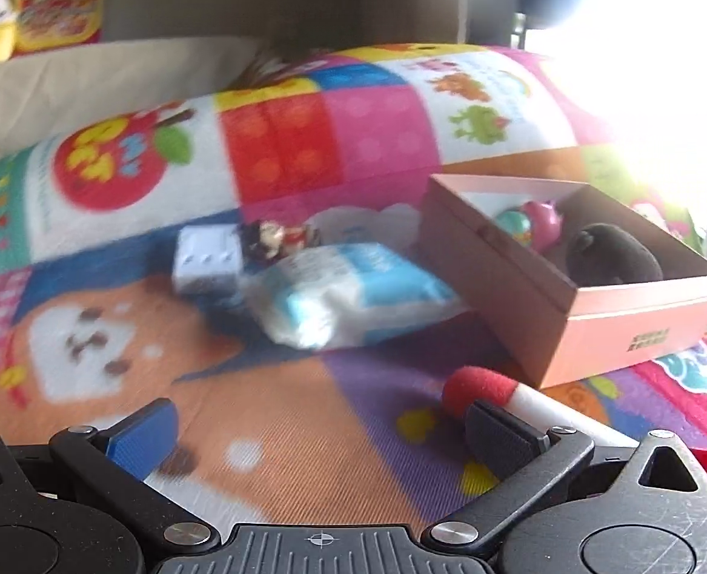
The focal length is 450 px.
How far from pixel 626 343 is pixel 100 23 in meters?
1.249

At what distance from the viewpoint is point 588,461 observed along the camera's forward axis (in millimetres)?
82

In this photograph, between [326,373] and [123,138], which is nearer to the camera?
[326,373]

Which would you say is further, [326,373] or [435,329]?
[435,329]

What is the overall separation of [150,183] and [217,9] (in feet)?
2.944

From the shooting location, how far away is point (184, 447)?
7.64 inches

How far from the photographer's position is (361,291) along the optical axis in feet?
0.846

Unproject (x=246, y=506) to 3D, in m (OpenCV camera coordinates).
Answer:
(-0.044, 0.092, 0.171)

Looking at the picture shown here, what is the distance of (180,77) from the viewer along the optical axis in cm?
85.8

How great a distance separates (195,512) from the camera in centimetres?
16.4

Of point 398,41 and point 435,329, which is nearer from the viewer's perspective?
point 435,329

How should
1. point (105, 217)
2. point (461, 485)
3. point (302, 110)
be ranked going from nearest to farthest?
point (461, 485), point (105, 217), point (302, 110)

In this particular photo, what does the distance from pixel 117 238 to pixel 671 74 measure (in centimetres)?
252.5

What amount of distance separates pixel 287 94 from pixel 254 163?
0.078 m

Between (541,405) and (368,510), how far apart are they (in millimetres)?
93

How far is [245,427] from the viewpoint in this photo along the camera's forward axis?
21.1 cm

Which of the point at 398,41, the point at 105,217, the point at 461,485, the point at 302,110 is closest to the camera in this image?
the point at 461,485

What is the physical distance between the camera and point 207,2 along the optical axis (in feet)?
3.170

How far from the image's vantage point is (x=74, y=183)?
350mm

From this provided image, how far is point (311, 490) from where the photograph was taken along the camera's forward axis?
18.3 cm

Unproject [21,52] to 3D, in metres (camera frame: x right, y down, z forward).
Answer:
(-0.850, -0.623, 0.826)

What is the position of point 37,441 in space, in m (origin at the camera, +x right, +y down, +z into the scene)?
(-0.156, 0.078, 0.177)

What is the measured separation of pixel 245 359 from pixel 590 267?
0.248 meters
